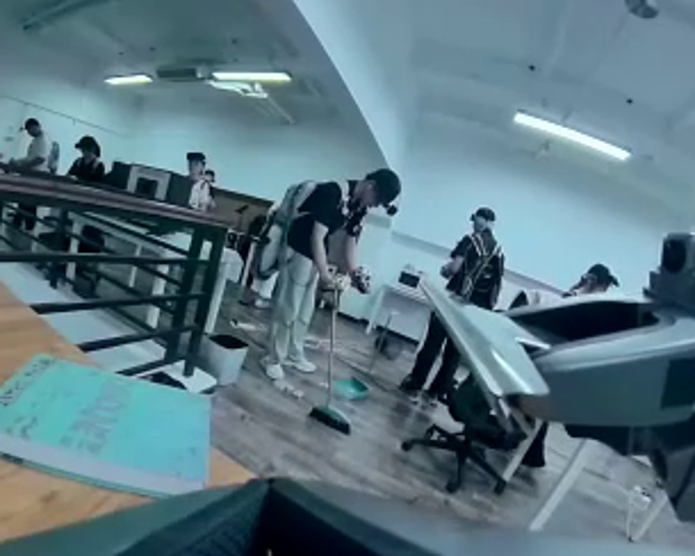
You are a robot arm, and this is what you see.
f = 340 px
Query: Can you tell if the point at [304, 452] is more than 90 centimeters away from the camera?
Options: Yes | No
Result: Yes
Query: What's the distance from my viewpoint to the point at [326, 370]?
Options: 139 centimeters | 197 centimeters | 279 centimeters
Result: 279 centimeters
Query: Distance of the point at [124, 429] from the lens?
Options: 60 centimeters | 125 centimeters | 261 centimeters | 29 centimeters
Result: 29 centimeters
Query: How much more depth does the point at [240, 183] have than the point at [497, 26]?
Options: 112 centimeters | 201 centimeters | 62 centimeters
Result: 201 centimeters
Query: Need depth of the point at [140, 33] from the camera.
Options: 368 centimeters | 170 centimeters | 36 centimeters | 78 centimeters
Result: 368 centimeters
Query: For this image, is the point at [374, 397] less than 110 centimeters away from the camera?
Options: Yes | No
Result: No
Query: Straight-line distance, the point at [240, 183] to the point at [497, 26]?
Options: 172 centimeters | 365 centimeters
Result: 365 centimeters
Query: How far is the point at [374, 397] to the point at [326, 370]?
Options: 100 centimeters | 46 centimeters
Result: 46 centimeters
